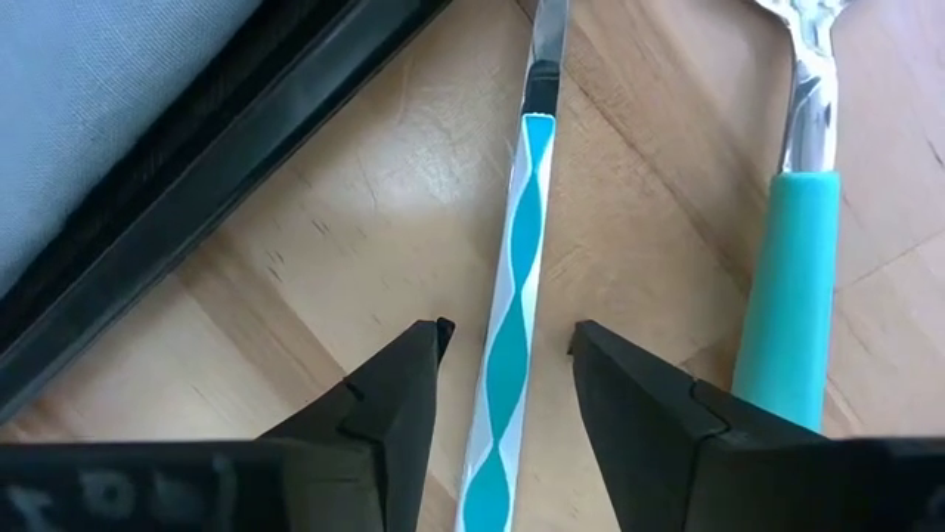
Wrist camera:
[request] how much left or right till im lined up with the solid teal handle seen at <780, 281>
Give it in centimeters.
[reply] right 4.9 centimeters
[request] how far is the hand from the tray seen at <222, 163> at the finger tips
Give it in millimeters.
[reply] 72 millimeters
